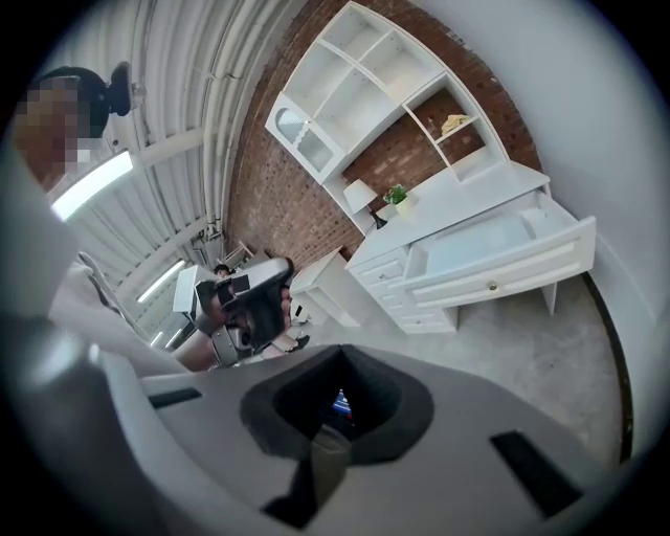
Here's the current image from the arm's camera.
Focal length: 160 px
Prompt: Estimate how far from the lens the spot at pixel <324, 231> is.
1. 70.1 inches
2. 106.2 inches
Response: 1

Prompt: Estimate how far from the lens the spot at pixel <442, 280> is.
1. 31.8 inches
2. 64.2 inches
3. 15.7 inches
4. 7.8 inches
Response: 3

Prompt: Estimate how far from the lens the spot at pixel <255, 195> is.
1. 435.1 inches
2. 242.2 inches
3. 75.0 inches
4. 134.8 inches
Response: 3

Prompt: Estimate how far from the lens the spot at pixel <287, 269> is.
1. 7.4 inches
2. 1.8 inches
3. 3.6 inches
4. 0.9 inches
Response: 1

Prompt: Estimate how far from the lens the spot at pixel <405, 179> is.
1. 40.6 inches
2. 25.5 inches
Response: 1

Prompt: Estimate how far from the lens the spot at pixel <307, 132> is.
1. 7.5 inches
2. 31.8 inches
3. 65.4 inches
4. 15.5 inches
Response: 2

